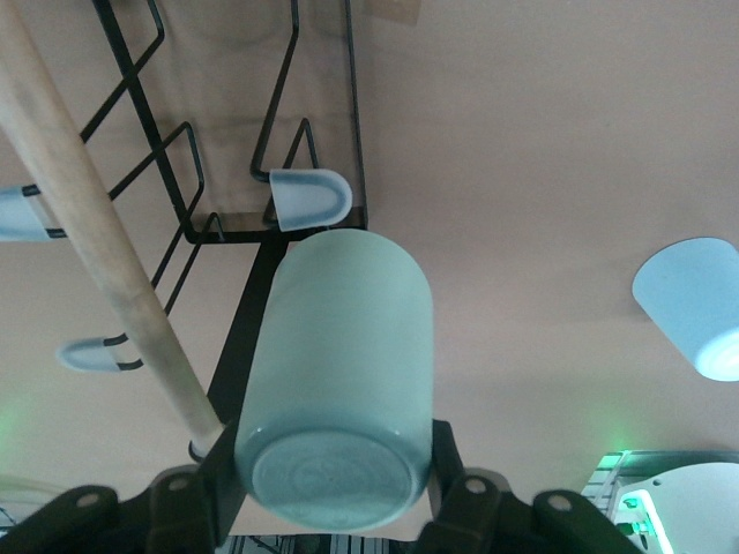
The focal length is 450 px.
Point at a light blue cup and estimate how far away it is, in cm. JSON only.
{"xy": [694, 306], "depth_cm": 30.1}
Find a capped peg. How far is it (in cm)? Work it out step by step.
Position in the image: (310, 199)
Endpoints: (274, 201), (351, 192)
Apparent size = sqrt((351 - 274)^2 + (201 - 192)^2) = 78 px
True size ≈ 2.4 cm
Depth = focal length * true size / apparent size = 450 * 2.4 / 78 = 13.8 cm
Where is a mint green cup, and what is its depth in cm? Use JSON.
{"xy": [341, 369], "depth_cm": 12.8}
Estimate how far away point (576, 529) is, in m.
0.096
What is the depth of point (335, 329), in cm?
13.9
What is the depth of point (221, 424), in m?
0.181
